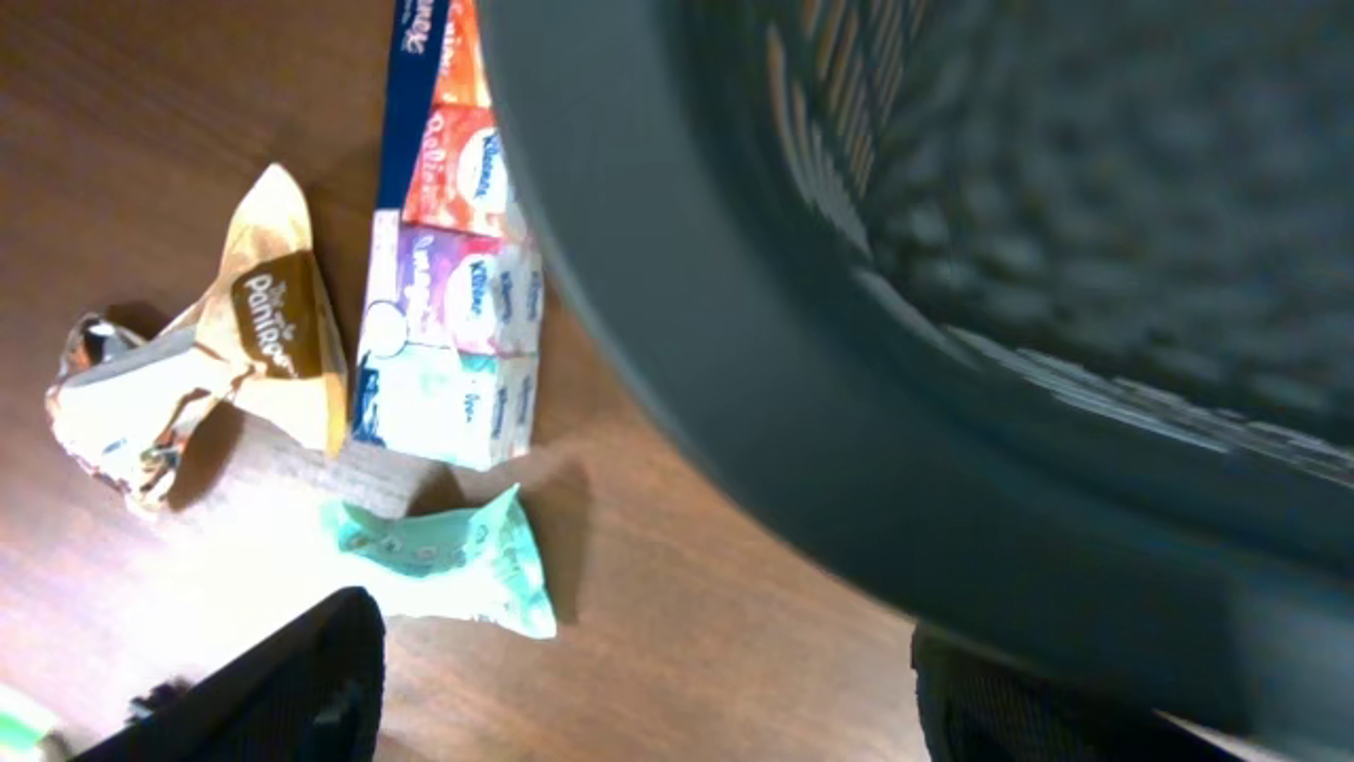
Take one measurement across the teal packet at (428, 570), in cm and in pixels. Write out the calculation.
Physical span ≈ 9.7 cm
Endpoints: (346, 577), (540, 561)
Apparent span = √((540 - 346)² + (577 - 561)²) = 195 px
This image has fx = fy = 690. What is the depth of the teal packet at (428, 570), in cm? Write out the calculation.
Distance = focal length · physical span / apparent span = 690 · 9.7 / 195 = 34.3 cm
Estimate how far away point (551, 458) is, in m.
0.36
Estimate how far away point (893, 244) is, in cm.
29.2
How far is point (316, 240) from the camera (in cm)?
38.7
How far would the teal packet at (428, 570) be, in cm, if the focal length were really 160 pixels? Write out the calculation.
Distance = focal length · physical span / apparent span = 160 · 9.7 / 195 = 8.0 cm
